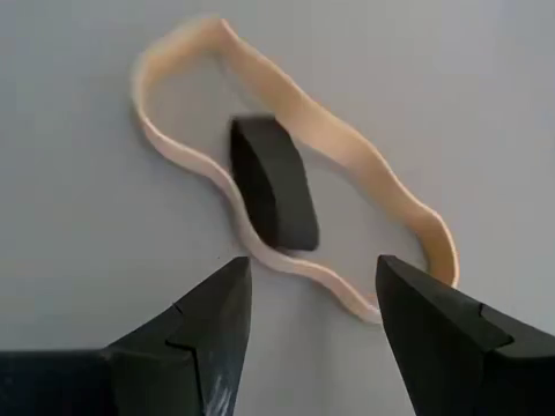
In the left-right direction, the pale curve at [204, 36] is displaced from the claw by 45 mm to the left.
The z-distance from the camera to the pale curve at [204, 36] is 162 mm.
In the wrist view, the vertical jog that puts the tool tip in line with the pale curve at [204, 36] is 69 mm up.
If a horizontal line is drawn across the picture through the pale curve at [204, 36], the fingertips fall below it.
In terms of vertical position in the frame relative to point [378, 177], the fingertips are further down.
